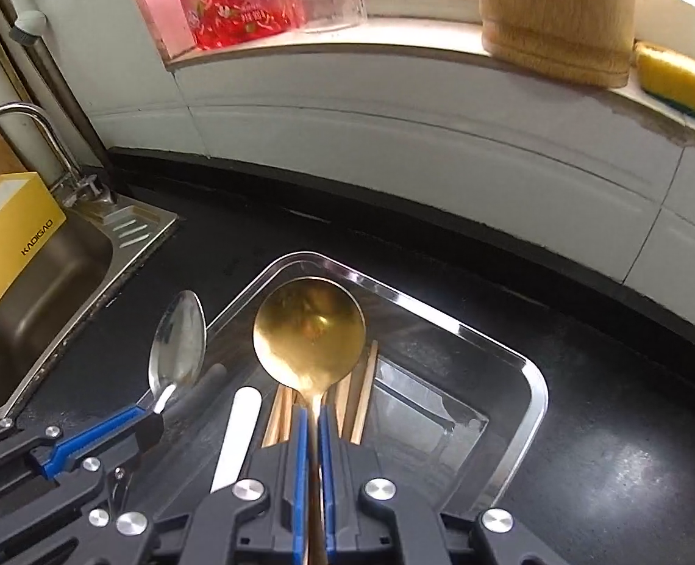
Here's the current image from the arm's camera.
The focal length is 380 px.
**Distance of pixel <590, 163> from the lens? Answer in a sentence.**
The depth at pixel <590, 163> is 18.4 centimeters.

**How far would I have to move to get from pixel <590, 163> to pixel <125, 373> in a straight line? Answer in a sentence.**
As the crow flies, pixel <590, 163> to pixel <125, 373> is 38.6 centimeters.

**Along the viewing direction, how far away is pixel <295, 550>? Answer in a sentence.**
Pixel <295, 550> has a depth from the camera of 5.9 centimeters.

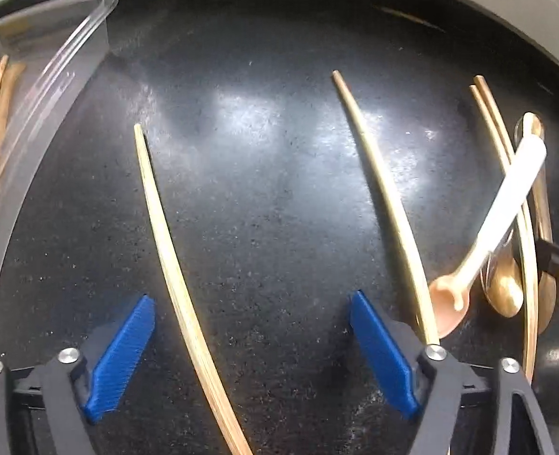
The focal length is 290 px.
**Distance of pixel <434, 243> from the lens? Answer in a sentence.**
The depth at pixel <434, 243> is 13.9 centimeters.

**How far would I have to move to get from pixel <138, 384> to pixel <434, 243> in a straight line? Answer in a sentence.**
As the crow flies, pixel <138, 384> to pixel <434, 243> is 16.0 centimeters.

**Along the viewing direction, how far away is pixel <138, 384>? Answer in a sentence.**
Pixel <138, 384> has a depth from the camera of 10.7 centimeters.

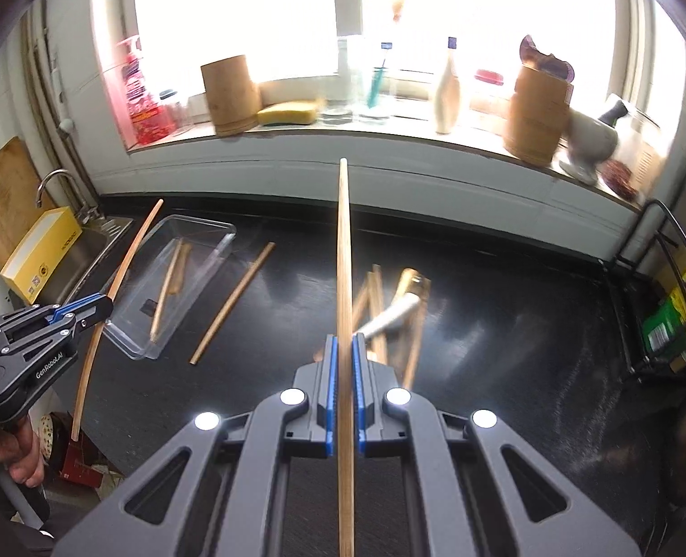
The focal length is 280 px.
**Distance of pixel <222, 132> from the lens? Answer in a sentence.**
The depth at pixel <222, 132> is 39.6 centimeters.

**How far would I have to move to get from pixel <222, 132> to pixel <319, 397> in a straight line? Answer in a sentence.**
As the crow flies, pixel <222, 132> to pixel <319, 397> is 47.3 centimeters.

**Along the viewing direction, how far away is pixel <319, 397>? Answer in a sentence.**
Pixel <319, 397> has a depth from the camera of 7.9 centimeters.

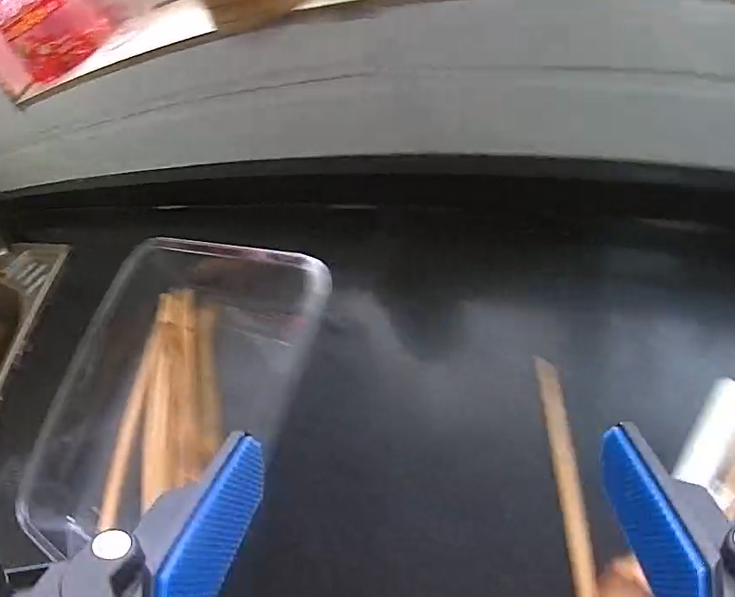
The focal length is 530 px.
**Distance of pixel <389, 251> from the lens? Answer in a sentence.**
The depth at pixel <389, 251> is 39.2 centimeters.

**How far would I have to move to get from pixel <155, 481> to pixel <316, 215> in a straight line? Answer in a sentence.**
As the crow flies, pixel <155, 481> to pixel <316, 215> is 24.6 centimeters.

**Along the viewing direction, how far away is pixel <316, 215>? Answer in a sentence.**
Pixel <316, 215> has a depth from the camera of 43.8 centimeters.

